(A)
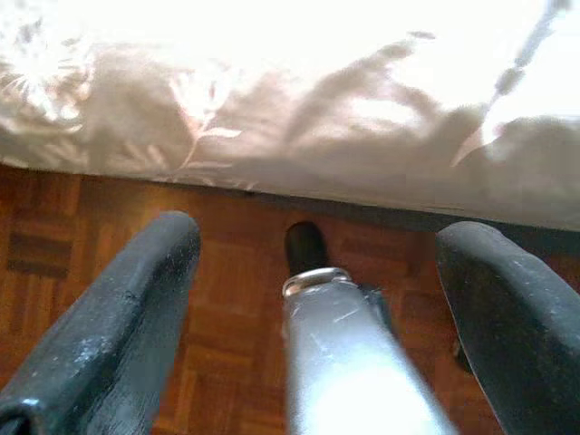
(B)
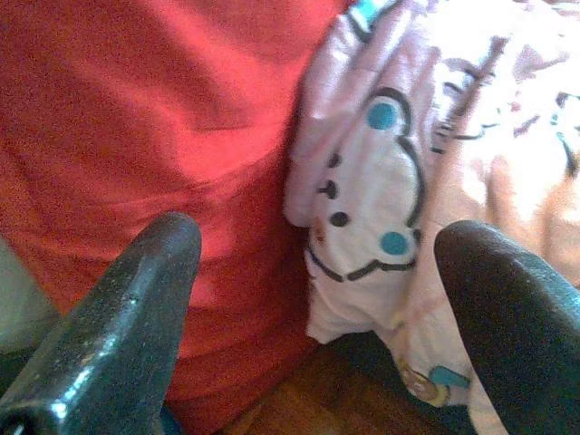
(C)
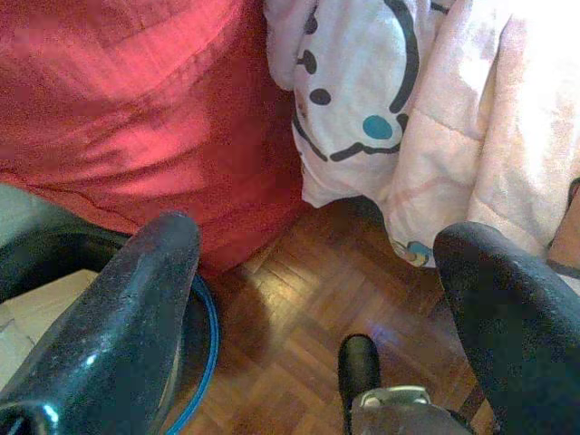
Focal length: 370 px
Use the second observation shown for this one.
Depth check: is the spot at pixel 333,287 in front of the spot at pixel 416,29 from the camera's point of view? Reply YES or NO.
NO.
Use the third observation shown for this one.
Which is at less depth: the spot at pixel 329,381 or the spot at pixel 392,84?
spot at pixel 392,84
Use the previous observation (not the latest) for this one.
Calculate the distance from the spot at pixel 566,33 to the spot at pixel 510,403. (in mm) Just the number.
548
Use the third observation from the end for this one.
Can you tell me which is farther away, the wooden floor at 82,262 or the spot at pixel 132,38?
wooden floor at 82,262
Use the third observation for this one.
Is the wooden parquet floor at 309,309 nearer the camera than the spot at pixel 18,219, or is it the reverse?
spot at pixel 18,219
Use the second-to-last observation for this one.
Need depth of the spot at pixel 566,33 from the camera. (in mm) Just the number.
448
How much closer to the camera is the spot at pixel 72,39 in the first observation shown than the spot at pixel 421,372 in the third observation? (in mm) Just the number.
363
